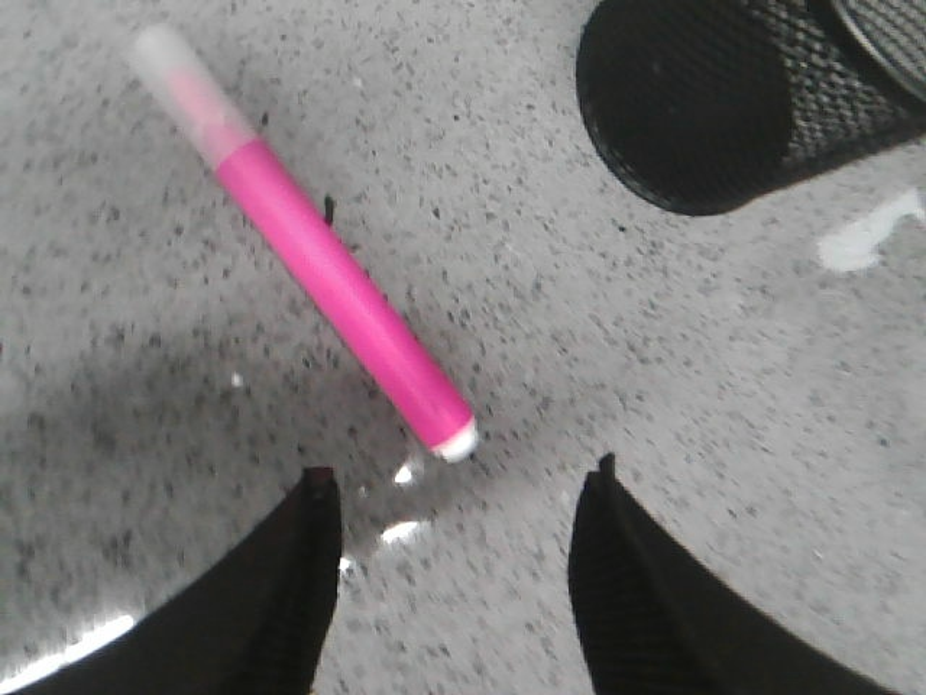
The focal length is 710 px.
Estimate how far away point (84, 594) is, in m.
0.174
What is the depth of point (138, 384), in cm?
18.2
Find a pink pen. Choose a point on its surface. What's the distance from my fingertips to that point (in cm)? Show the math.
Where the fingertips would meet: at (461, 521), depth ≈ 11.6 cm
Pink pen: at (252, 174), depth ≈ 18.4 cm
Ahead = object depth − fingertip depth = 18.4 − 11.6 = 6.8 cm
Right of the fingertips ≈ -5.4 cm
Down from the fingertips ≈ -7.0 cm
Distance = √(ahead² + right² + down²) = √(6.8² + (-5.4)² + (-7.0)²) = 11.2 cm
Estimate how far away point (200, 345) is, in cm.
18.8
